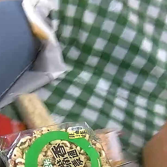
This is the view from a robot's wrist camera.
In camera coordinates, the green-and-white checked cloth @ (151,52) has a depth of 0.548 metres.
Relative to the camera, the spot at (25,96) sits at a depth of 0.366 metres.
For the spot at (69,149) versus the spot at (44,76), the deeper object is the spot at (44,76).
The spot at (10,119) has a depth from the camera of 0.324 metres.
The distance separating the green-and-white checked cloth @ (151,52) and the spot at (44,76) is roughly 0.308 metres.
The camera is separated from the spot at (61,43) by 0.564 metres.
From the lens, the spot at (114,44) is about 0.556 metres away.
